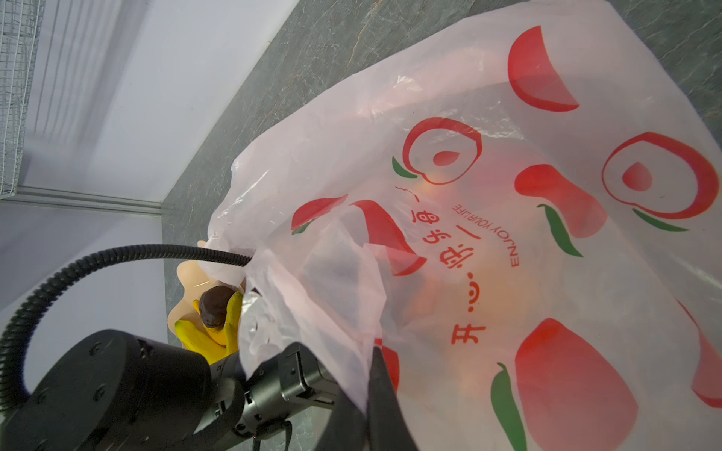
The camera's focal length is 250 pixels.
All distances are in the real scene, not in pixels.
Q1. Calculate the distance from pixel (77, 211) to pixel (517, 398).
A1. 101.3 cm

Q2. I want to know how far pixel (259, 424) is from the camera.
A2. 16.7 cm

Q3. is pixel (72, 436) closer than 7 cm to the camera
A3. Nope

